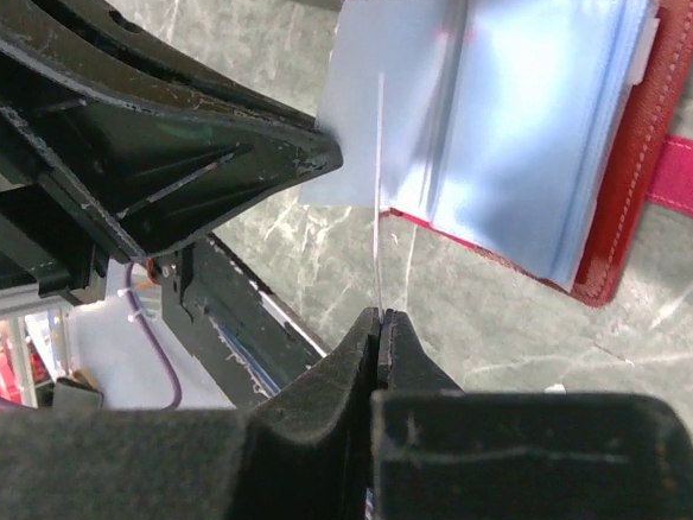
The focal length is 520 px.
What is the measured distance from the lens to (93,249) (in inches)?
7.07

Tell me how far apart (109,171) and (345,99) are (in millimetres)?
83

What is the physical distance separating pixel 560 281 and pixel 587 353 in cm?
3.1

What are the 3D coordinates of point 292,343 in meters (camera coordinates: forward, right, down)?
(0.344, -0.034, 0.055)

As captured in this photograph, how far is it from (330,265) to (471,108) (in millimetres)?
134

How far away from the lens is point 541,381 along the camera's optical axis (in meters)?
0.20

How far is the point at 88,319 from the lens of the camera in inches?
29.70

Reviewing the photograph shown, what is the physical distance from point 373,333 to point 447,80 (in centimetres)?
12.1

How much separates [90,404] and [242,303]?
509 millimetres

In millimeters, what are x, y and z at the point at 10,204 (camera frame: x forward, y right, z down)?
(154, -93, -15)

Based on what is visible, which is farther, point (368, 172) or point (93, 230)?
point (368, 172)

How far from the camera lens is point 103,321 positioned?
0.69m

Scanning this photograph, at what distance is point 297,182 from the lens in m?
0.20

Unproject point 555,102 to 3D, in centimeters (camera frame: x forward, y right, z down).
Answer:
(16.4, 7.0, -5.3)

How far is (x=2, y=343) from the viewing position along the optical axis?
1.41 metres

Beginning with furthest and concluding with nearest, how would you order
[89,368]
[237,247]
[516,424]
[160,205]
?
1. [89,368]
2. [237,247]
3. [160,205]
4. [516,424]

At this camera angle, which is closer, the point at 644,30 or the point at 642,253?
the point at 644,30

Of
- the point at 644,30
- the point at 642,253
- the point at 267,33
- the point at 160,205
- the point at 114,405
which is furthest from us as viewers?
the point at 114,405

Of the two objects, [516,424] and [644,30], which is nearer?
[516,424]

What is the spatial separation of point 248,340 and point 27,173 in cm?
25.7

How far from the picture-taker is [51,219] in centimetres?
17.0

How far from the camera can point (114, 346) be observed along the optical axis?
2.221 ft

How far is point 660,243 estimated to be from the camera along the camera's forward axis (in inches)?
6.13
